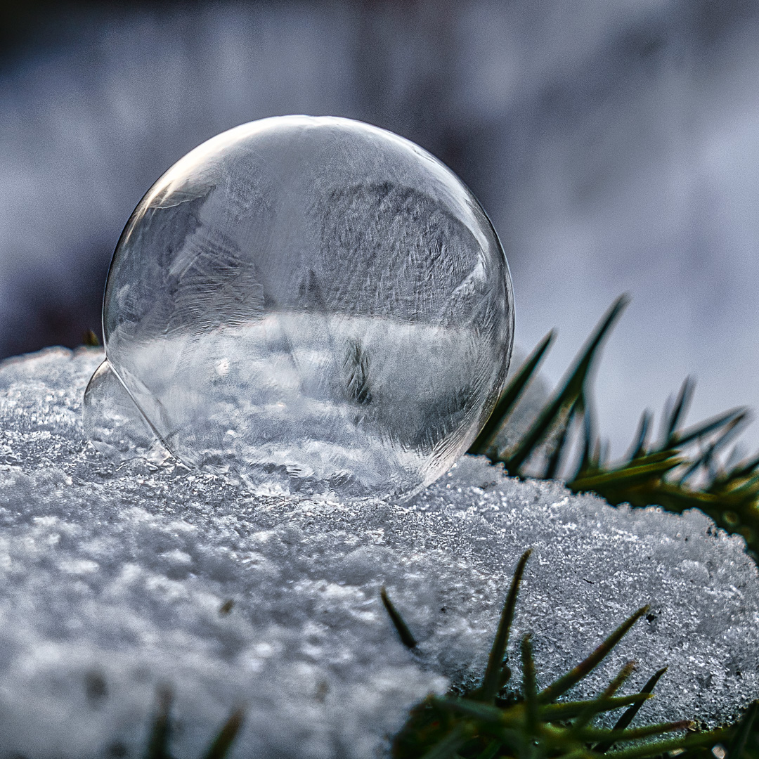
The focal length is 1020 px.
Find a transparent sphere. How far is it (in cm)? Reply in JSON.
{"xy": [303, 313], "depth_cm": 13.6}
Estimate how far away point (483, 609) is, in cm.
12.9
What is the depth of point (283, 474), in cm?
14.2
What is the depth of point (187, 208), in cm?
13.8
